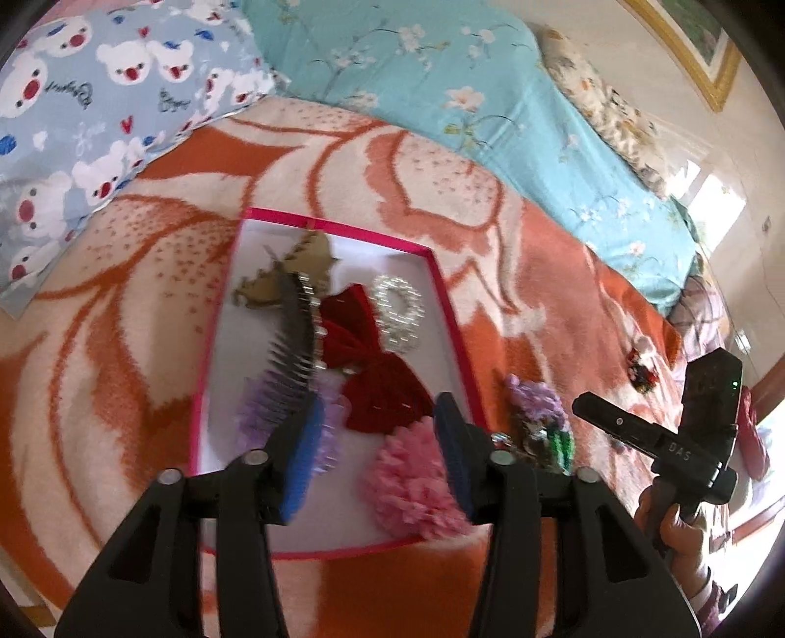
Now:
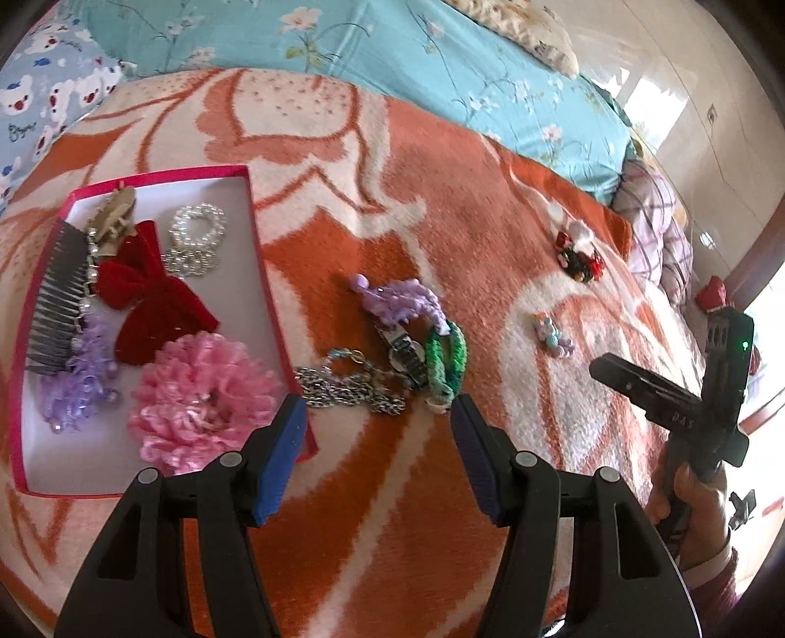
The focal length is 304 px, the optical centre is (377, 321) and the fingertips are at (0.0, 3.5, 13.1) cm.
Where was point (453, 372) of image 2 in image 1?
[566, 460]
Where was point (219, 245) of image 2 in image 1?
[418, 326]
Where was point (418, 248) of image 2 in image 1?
[541, 352]
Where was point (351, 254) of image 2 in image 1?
[499, 352]
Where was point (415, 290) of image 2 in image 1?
[545, 392]
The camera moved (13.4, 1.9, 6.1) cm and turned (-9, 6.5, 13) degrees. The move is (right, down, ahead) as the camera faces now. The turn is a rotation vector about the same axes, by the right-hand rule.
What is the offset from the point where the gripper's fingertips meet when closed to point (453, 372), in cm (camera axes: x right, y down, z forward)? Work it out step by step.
Match in image 1: (566, 460)
Lens distortion: too large to triangulate
Depth by eye ≈ 22.9 cm
Right of the camera ≈ 5.9 cm
Down from the camera ≈ 4.0 cm
From the fingertips = (right, down, depth) - fingertips = (5.9, 4.0, 22.9) - (0.0, 3.5, 13.1) = (5.9, 0.5, 9.8) cm
Between the fingers? no
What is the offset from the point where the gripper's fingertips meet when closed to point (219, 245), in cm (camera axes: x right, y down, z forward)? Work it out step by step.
Match in image 1: (418, 326)
Lens distortion: too large to triangulate
Depth by eye ≈ 22.7 cm
Right of the camera ≈ -13.4 cm
Down from the camera ≈ -6.5 cm
From the fingertips = (right, down, depth) - fingertips = (-13.4, -6.5, 22.7) - (0.0, 3.5, 13.1) = (-13.4, -10.0, 9.6) cm
Between the fingers? no
